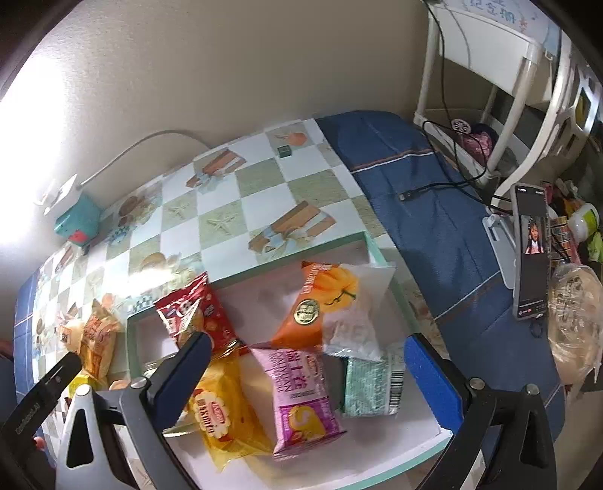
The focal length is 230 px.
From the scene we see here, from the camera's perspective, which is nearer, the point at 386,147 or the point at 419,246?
the point at 419,246

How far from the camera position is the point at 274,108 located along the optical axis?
34.4 centimetres

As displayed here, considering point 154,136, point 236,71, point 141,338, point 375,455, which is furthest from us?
point 154,136

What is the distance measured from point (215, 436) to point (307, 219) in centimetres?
25.0

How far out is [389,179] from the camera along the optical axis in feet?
0.98

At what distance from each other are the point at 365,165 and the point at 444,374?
313 mm

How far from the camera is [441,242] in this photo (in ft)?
0.82

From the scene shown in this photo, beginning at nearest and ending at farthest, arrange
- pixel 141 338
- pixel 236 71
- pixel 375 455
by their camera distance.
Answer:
pixel 375 455 < pixel 141 338 < pixel 236 71

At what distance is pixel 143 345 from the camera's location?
0.22 metres

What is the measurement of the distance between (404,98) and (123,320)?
66.3 cm

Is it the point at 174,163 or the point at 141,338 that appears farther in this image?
the point at 174,163

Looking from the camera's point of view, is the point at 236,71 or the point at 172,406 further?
the point at 236,71

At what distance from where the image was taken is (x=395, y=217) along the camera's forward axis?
271mm

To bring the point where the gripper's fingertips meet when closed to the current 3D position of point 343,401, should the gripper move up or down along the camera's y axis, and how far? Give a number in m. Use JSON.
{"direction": "down", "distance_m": 0.077}

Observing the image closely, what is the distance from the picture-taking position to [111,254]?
29.3 cm

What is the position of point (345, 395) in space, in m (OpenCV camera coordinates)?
(0.033, 0.106, 0.168)

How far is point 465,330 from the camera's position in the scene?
0.669ft

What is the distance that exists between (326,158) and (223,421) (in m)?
0.35

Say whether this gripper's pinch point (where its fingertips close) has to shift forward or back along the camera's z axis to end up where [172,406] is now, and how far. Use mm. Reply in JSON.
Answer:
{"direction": "back", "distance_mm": 65}

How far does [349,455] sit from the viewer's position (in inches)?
6.40

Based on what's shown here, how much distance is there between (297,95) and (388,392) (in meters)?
0.45

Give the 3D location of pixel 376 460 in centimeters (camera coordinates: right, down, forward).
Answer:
(6.8, 18.6, 15.7)

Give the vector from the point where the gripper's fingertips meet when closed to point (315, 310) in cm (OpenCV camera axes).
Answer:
(0.6, -0.3, 4.3)

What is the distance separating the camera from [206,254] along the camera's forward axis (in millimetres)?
270

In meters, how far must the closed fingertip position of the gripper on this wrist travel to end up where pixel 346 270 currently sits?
0.07

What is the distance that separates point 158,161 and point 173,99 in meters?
0.12

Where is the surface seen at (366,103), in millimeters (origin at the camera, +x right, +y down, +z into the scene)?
(124, -332, 378)
